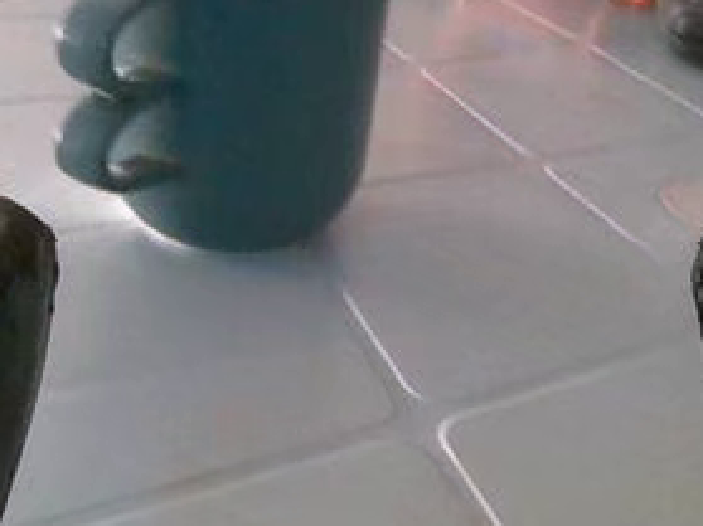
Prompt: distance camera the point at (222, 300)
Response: Roughly 26.2 centimeters.

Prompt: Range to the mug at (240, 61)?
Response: Maybe 23.8 centimeters.

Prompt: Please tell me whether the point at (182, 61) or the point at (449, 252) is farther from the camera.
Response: That would be the point at (449, 252).

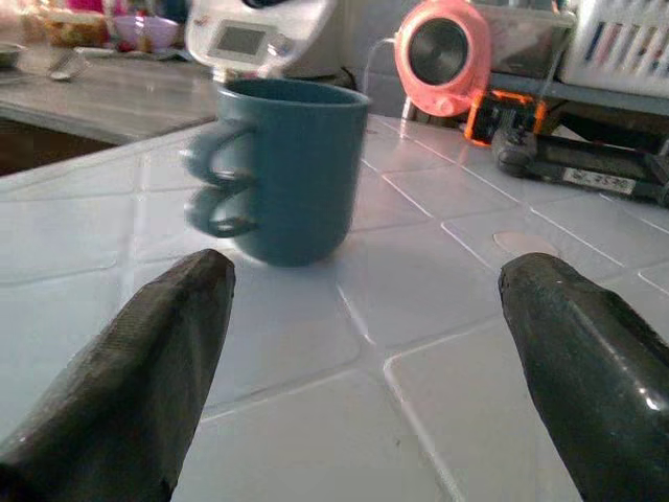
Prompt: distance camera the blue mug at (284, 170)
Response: Roughly 19.4 centimeters.

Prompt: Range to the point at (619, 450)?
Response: Maybe 6.2 centimeters.

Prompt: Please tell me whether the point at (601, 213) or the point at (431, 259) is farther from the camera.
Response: That would be the point at (601, 213).

